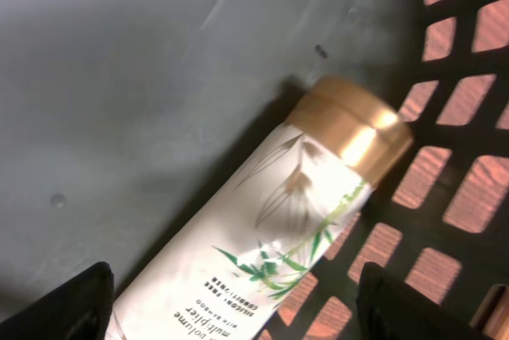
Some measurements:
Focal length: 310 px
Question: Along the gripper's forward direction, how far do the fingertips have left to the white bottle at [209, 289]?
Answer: The white bottle at [209, 289]: 1.1 in.

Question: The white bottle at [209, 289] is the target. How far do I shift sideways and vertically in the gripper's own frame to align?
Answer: Move the gripper 0.3 in left and 1.4 in down.

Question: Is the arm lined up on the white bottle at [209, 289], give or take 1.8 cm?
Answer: nope

